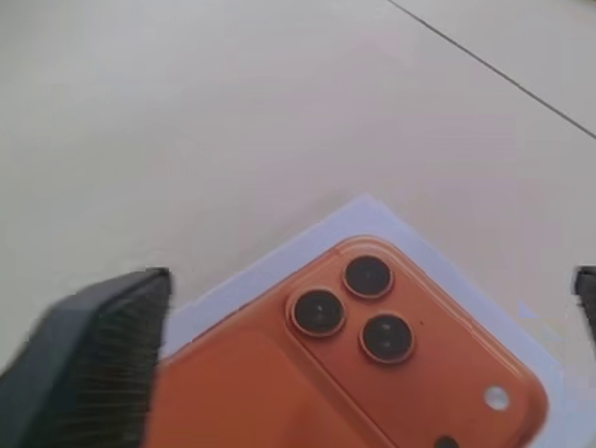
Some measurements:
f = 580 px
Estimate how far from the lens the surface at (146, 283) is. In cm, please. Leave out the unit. 9.4
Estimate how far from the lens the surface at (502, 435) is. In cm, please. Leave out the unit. 14.3
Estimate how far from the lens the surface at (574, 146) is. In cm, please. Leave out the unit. 24.8
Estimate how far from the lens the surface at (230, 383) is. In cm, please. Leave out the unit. 15.4
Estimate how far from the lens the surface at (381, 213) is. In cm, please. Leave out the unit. 21.8
